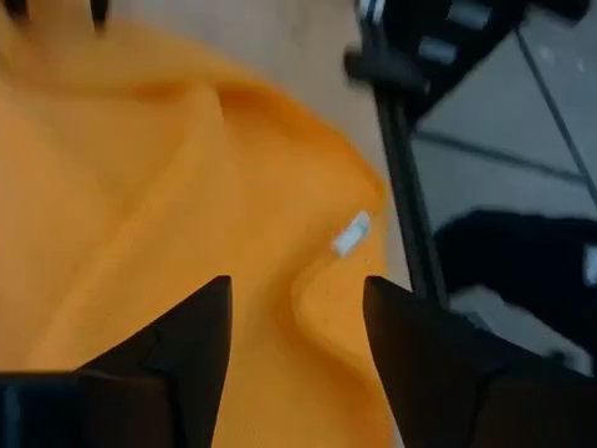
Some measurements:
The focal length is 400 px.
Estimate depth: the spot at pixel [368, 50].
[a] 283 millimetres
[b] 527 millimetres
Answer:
a
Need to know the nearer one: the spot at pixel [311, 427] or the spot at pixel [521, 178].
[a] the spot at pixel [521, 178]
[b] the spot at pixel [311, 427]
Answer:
b
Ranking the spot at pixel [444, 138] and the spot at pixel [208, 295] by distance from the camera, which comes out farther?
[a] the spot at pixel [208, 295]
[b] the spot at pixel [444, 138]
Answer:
b
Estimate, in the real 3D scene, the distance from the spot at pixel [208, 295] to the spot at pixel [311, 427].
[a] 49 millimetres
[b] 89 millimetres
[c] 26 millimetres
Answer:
b
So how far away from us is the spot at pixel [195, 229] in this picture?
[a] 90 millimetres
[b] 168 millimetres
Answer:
b
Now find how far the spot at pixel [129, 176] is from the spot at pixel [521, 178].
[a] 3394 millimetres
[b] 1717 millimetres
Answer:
b
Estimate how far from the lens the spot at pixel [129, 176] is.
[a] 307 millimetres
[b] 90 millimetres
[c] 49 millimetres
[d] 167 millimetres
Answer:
d
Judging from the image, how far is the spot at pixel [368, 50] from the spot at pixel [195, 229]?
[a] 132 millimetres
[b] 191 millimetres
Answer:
b
